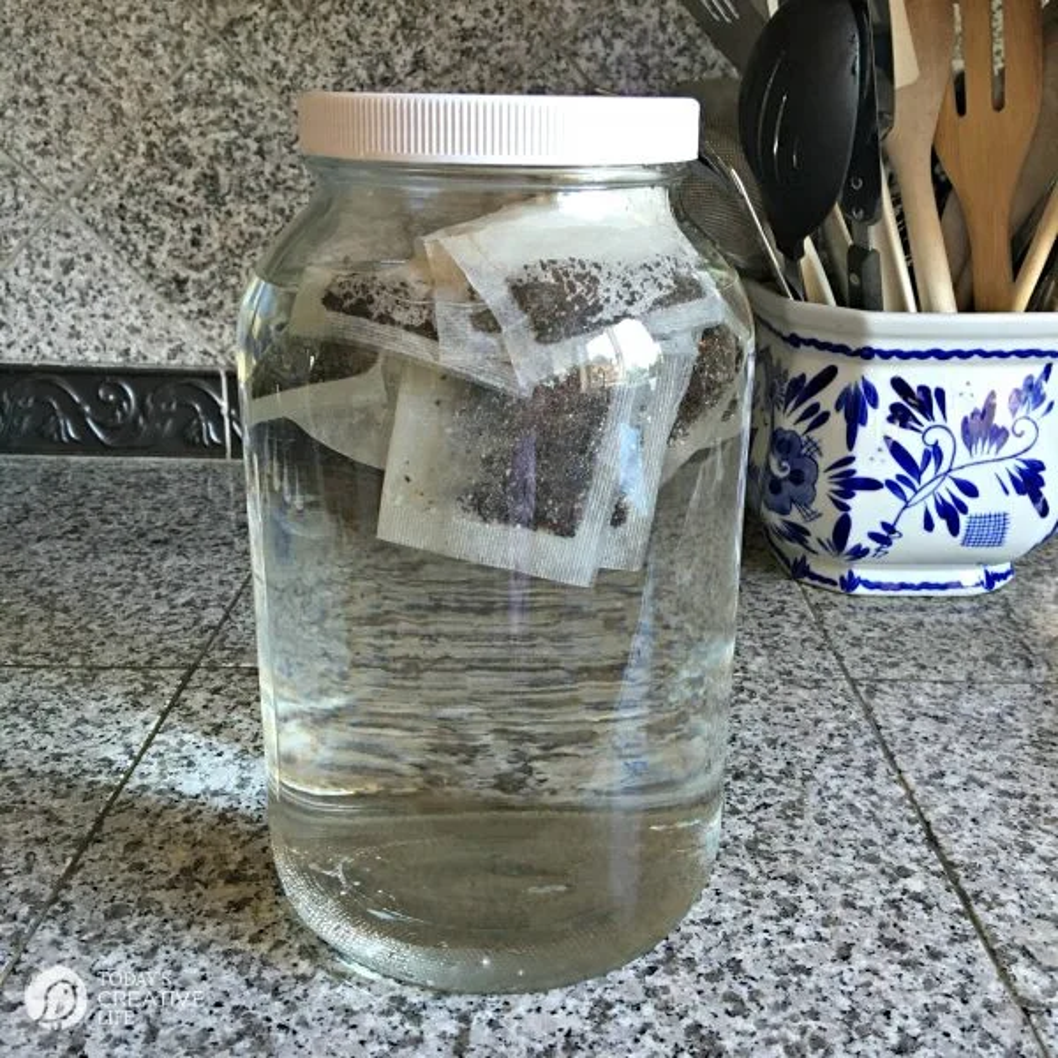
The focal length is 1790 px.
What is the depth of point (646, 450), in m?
0.555
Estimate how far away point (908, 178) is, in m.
0.752
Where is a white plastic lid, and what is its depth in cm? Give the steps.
Pixel: (499, 127)
Endpoints: (298, 124), (697, 131)
Apparent size = sqrt((697 - 298)**2 + (131 - 124)**2) = 399 px
Real size ~ 10.5 cm
Depth = focal length * real size / apparent size = 1790 * 10.5 / 399 = 47.1 cm
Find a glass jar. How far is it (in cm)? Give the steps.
Pixel: (492, 531)
Endpoints: (492, 101), (492, 990)
Apparent size = 990 - 101 = 889 px
Real size ~ 27.6 cm
Depth = focal length * real size / apparent size = 1790 * 27.6 / 889 = 55.6 cm
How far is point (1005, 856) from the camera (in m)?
0.583
